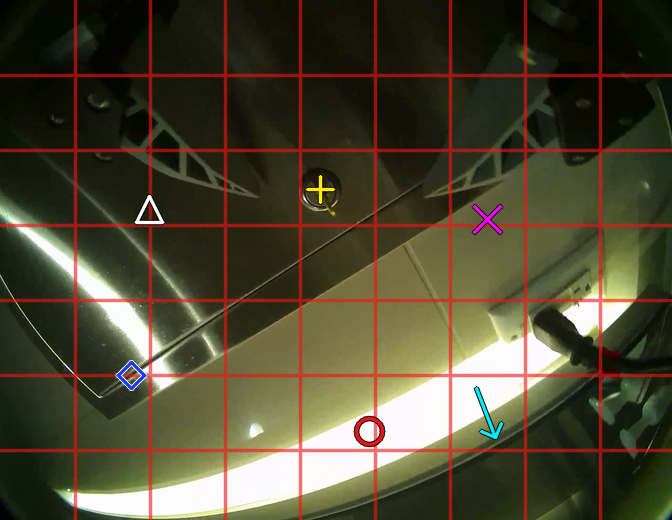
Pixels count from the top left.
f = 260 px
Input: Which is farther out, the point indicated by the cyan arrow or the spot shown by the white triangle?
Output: The point indicated by the cyan arrow.
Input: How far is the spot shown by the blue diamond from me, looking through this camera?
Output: 16.8 cm.
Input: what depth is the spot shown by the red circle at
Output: 21.9 cm.
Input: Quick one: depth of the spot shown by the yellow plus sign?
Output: 13.3 cm.
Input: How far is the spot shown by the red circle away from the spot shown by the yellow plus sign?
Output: 21.4 cm.
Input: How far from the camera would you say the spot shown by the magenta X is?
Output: 15.6 cm.
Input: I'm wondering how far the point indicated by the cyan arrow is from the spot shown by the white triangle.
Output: 27.4 cm.
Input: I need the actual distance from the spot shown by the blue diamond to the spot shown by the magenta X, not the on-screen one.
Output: 27.8 cm.
